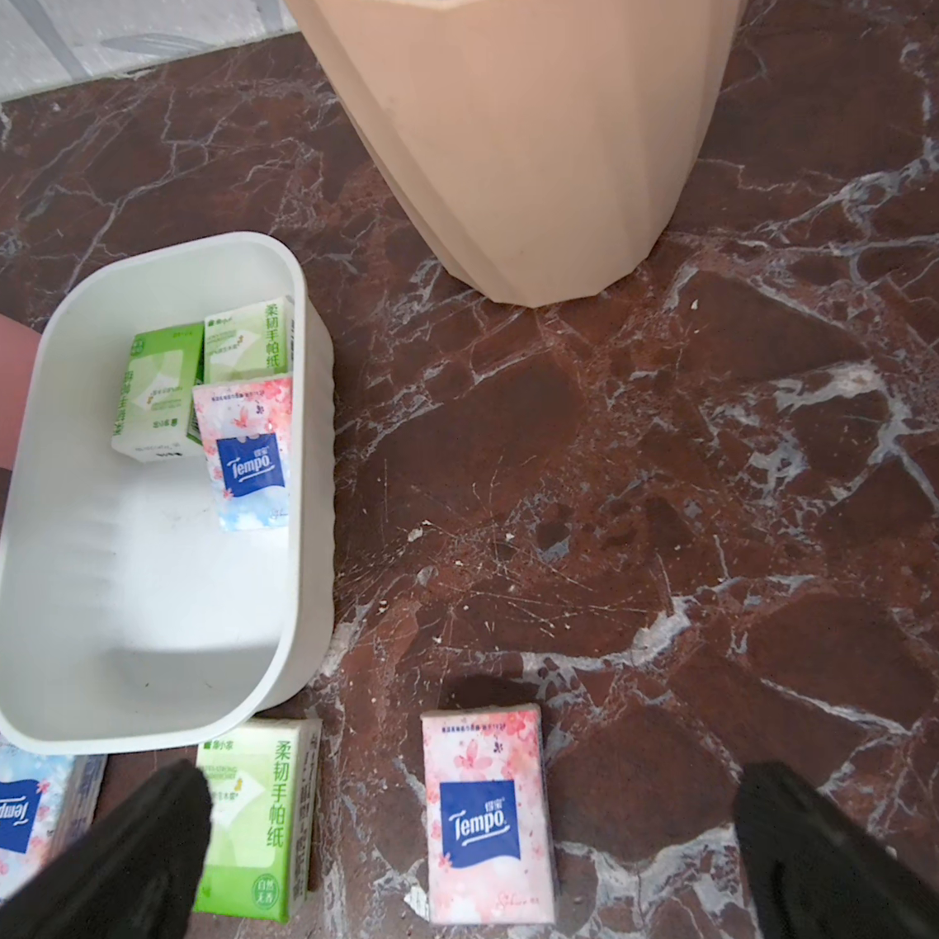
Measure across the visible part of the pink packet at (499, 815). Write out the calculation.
Real size ~ 5.2 cm
Opposite edges: (425, 819), (547, 813)
Size in the image = sqrt((547 - 425)**2 + (819 - 813)**2) = 122 px
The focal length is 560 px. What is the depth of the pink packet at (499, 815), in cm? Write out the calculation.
Distance = focal length * real size / size in the image = 560 * 5.2 / 122 = 23.9 cm
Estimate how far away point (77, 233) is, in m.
0.439
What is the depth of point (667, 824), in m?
0.244
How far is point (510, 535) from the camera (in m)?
0.296
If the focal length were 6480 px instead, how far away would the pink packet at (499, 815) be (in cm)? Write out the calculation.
Distance = focal length * real size / size in the image = 6480 * 5.2 / 122 = 276.2 cm
